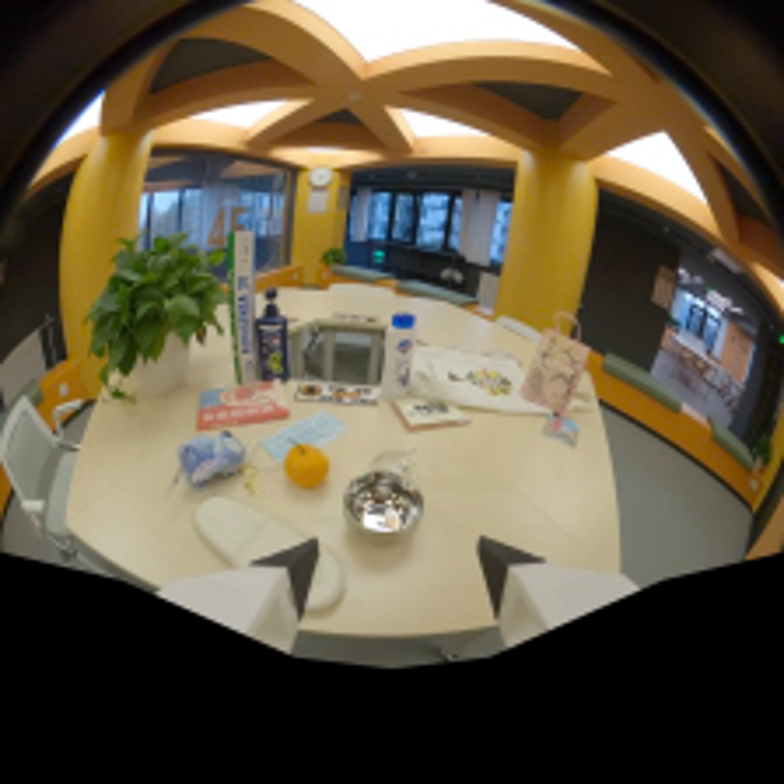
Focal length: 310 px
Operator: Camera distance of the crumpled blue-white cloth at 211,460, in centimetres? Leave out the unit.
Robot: 42.3
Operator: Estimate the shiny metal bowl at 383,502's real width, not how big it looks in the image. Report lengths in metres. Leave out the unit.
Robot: 0.107
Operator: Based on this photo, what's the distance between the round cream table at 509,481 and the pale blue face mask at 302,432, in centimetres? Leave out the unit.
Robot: 41.8
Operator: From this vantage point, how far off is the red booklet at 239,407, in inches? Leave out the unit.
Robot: 24.4
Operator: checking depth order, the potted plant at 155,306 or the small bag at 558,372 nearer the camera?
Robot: potted plant
